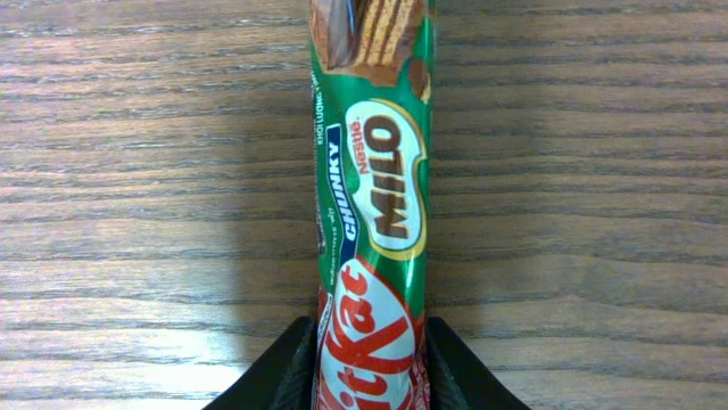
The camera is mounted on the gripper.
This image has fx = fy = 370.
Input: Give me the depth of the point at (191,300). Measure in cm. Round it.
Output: The distance from the camera to the point at (191,300) is 10 centimeters.
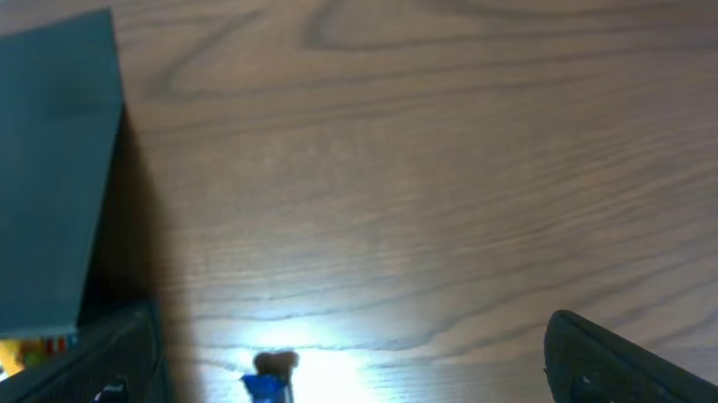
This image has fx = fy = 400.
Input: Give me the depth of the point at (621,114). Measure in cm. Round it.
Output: The distance from the camera to the point at (621,114) is 27 centimeters.
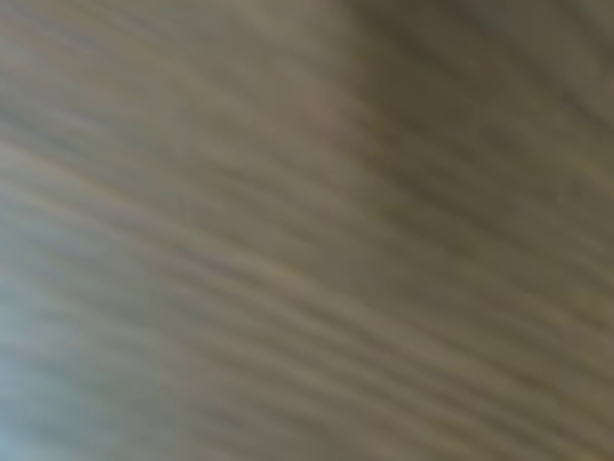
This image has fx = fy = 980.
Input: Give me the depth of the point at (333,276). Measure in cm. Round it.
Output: The distance from the camera to the point at (333,276) is 20 centimeters.
